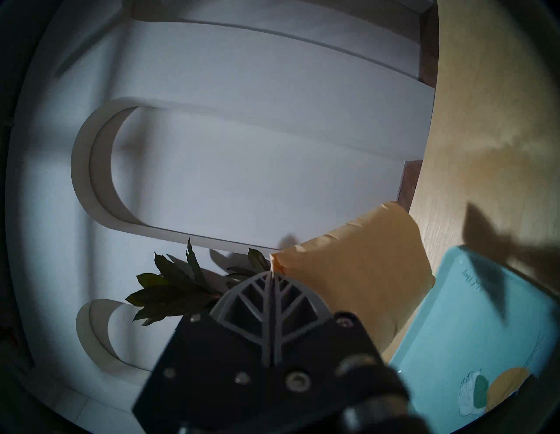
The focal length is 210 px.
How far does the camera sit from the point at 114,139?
1277 millimetres

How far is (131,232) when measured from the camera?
1222 millimetres

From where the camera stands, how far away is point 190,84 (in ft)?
3.635

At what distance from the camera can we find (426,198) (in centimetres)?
31.8

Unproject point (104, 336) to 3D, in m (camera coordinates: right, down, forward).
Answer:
(-1.449, 1.020, 1.487)

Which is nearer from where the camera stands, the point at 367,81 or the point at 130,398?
the point at 367,81

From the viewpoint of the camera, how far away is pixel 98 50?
100.2 centimetres

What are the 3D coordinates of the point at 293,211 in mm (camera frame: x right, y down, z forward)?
(117, -30, 1451)

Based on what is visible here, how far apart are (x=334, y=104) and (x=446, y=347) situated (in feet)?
4.192

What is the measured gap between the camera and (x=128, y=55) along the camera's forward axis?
1.036 m

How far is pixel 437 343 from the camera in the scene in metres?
0.237

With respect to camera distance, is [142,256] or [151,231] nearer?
[142,256]

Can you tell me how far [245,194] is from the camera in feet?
4.612

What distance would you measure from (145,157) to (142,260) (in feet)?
2.170

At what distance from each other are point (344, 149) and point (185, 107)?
1.034 meters

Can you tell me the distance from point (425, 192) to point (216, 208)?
1260mm

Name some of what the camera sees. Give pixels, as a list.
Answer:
- brown envelope (357, 272)

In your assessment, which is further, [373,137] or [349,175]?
[349,175]
